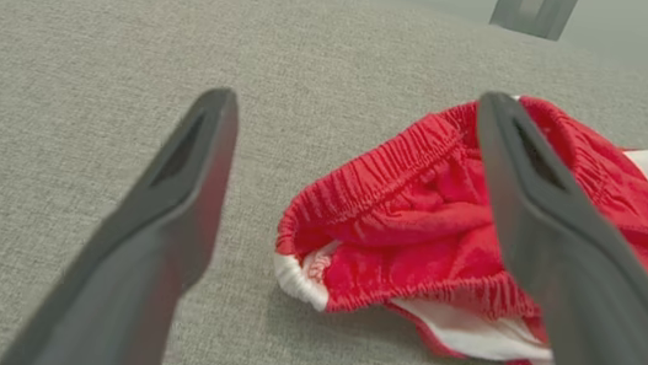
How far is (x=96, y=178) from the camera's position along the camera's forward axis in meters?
0.255

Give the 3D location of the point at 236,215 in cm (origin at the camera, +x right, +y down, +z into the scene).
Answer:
(-3.6, 1.3, 25.4)

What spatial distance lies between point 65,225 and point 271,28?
187 mm

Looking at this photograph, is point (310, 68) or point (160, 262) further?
point (310, 68)

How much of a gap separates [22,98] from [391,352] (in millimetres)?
201

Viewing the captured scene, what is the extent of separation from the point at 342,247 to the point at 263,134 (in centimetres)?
9.3

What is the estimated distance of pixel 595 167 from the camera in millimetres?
239

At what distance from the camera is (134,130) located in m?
0.278

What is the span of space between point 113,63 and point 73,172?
0.082m

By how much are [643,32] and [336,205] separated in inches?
27.67

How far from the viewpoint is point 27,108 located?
276 mm

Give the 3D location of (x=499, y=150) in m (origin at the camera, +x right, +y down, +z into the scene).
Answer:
(0.027, -0.005, 0.091)

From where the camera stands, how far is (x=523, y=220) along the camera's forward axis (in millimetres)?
82

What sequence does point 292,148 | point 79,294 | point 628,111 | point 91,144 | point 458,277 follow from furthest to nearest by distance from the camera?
point 628,111 > point 292,148 > point 91,144 > point 458,277 > point 79,294

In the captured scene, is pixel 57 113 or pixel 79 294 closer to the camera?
pixel 79 294

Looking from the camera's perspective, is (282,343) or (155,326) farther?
(282,343)

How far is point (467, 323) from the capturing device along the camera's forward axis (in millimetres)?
221

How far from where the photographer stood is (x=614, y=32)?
748 millimetres

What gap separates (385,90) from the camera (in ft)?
1.122

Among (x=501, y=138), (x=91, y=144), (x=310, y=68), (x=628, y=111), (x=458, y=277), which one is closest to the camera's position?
(x=501, y=138)

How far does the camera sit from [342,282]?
0.716 ft

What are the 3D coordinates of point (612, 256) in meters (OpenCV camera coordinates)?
(0.035, 0.009, 0.074)

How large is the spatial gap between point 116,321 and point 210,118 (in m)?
0.036
